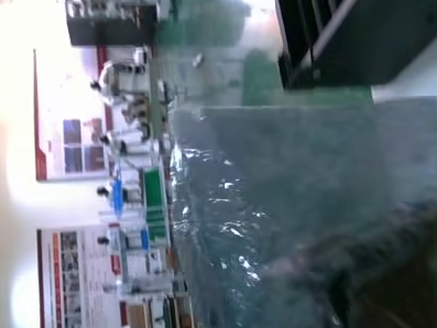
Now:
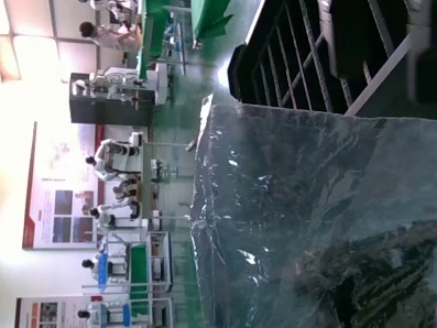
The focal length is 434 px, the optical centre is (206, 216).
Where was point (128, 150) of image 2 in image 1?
[133, 68]
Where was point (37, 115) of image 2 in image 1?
[35, 40]
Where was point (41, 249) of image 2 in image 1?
[54, 180]
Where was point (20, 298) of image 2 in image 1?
[40, 229]
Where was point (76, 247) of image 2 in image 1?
[89, 176]
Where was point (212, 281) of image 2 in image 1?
moved
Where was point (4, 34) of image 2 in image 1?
out of view
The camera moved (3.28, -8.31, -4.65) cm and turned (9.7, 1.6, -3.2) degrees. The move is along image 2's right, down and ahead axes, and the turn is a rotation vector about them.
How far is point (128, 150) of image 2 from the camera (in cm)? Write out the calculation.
In image 1: (133, 68)
Lens distortion: small
With the camera's turn undone = (133, 68) rotated by (-9.7, -1.6, 3.2) degrees = (130, 142)
Disparity in y = 142 - 150 = -8 px, too small to triangulate
Depth ≈ 557.2 cm
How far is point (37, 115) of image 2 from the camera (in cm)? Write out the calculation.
In image 1: (35, 40)
Lens distortion: small
With the camera's turn undone = (35, 40) rotated by (-9.7, -1.6, 3.2) degrees = (38, 110)
Disparity in y = 110 - 115 = -5 px, too small to triangulate
Depth ≈ 817.9 cm
